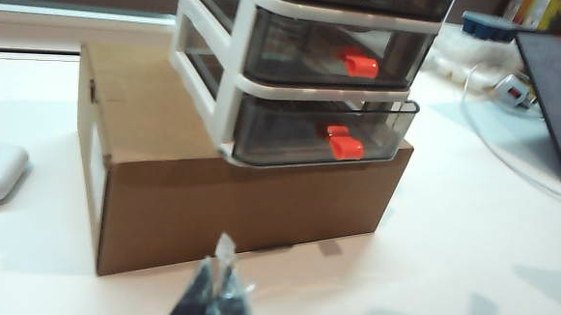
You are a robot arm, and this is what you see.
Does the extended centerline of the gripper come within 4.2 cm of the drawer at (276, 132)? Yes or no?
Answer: No.
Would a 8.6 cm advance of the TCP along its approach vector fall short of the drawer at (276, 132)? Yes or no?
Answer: Yes.
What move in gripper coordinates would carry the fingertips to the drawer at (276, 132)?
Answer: Right by 1.8 cm; down by 6.8 cm; forward by 16.8 cm.
